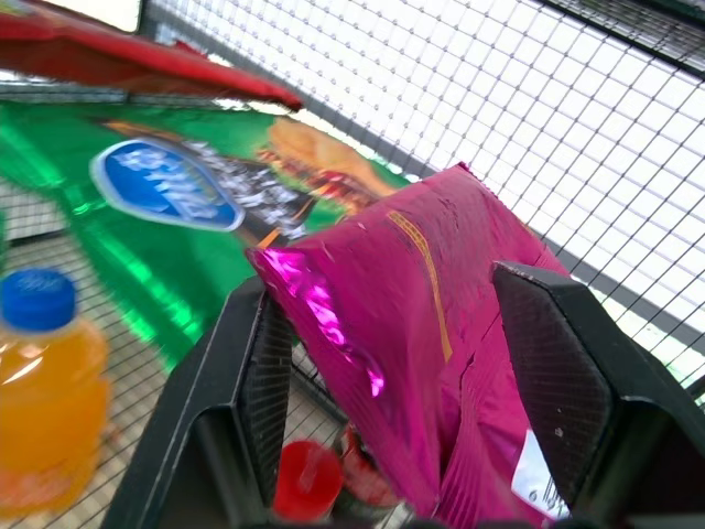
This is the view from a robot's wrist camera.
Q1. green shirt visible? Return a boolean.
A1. false

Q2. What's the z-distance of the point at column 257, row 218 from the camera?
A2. The image puts the point at column 257, row 218 at a depth of 157mm.

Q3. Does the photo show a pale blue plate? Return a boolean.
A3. false

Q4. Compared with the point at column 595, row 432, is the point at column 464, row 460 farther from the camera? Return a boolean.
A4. true

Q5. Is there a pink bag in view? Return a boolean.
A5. true

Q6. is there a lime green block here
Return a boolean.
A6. false

